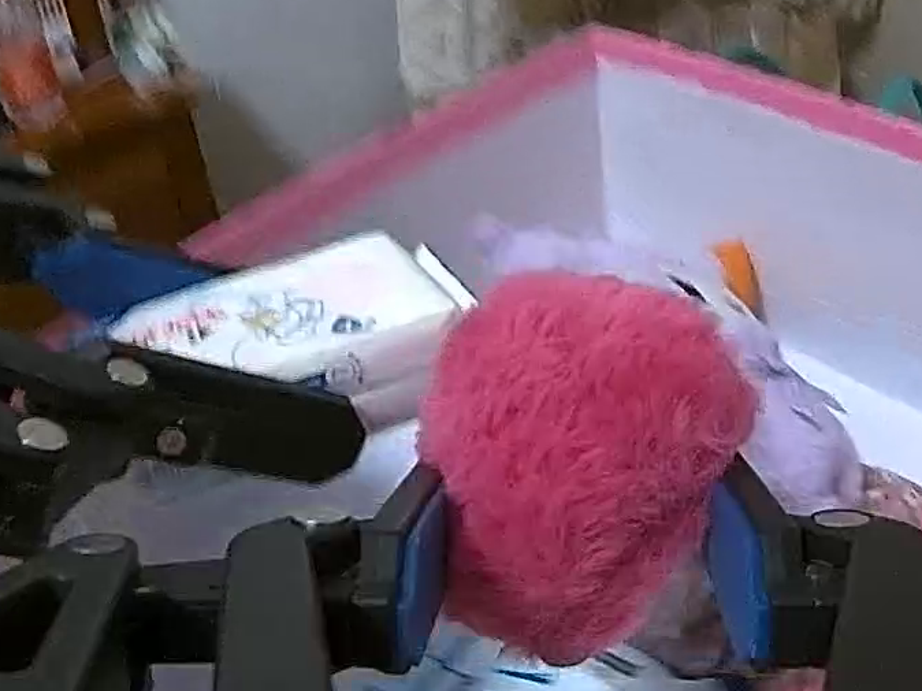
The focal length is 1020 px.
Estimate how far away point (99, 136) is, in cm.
99.8
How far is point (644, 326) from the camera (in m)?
0.140
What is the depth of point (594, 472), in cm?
13.1
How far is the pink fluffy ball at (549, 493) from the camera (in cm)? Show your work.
True size ≈ 5.4 cm
Edges: (486, 633), (644, 286)
Apparent size = sqrt((644 - 486)^2 + (633 - 286)^2) = 381 px
Distance = focal length * true size / apparent size = 1020 * 5.4 / 381 = 14.5 cm
